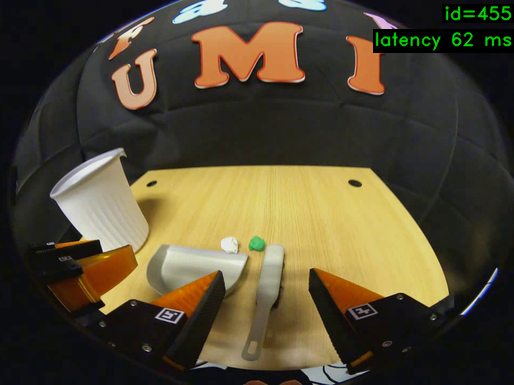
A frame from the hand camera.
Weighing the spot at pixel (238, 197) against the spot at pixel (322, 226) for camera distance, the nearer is the spot at pixel (322, 226).
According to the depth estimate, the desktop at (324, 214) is 43 cm from the camera.
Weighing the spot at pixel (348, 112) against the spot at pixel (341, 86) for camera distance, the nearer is the spot at pixel (341, 86).
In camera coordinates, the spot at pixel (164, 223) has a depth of 43 cm.
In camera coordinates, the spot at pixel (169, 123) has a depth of 52 cm.
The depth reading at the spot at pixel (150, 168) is 66 cm.
